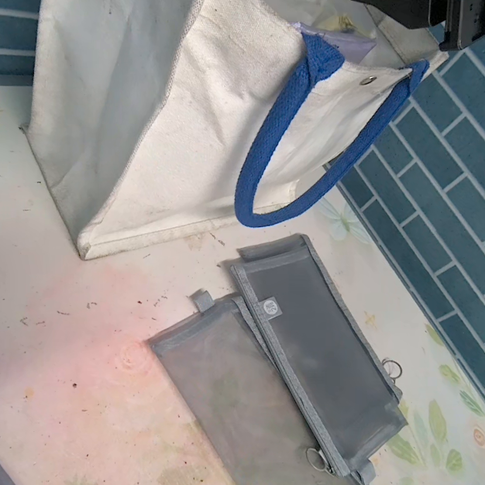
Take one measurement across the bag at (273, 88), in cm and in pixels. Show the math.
True size ≈ 33.1 cm
Endpoints: (33, 88), (412, 88)
Size in the image = 412 - 33 = 379 px
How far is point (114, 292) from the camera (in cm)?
36.4
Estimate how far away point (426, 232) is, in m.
0.642
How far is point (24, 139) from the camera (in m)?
0.392
